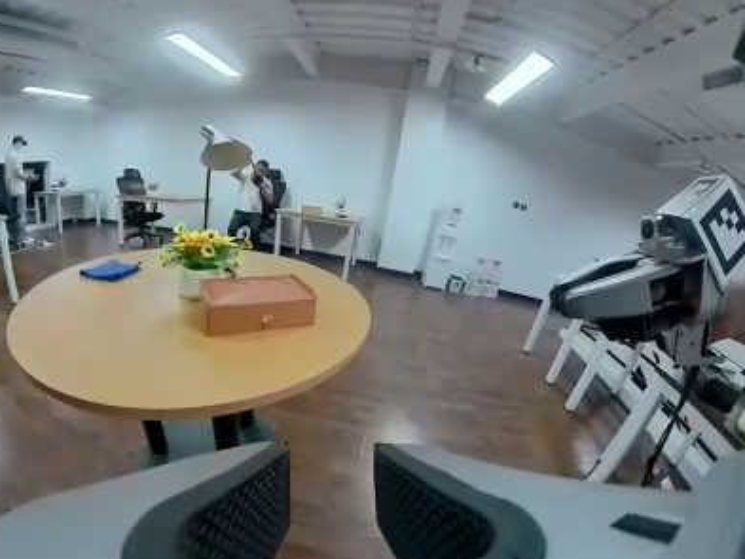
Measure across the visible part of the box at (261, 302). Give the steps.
Real span ≈ 22.7 cm
Endpoints: (204, 308), (315, 298)
Span in pixels = sqrt((315 - 204)^2 + (308 - 298)^2) = 111 px
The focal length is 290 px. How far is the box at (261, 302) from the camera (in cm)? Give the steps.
Depth = focal length * real span / span in pixels = 290 * 22.7 / 111 = 59.3 cm
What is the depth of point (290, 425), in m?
1.244
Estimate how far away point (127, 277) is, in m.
0.730
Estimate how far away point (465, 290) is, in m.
3.635
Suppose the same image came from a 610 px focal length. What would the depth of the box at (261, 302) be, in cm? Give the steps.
Depth = focal length * real span / span in pixels = 610 * 22.7 / 111 = 124.7 cm
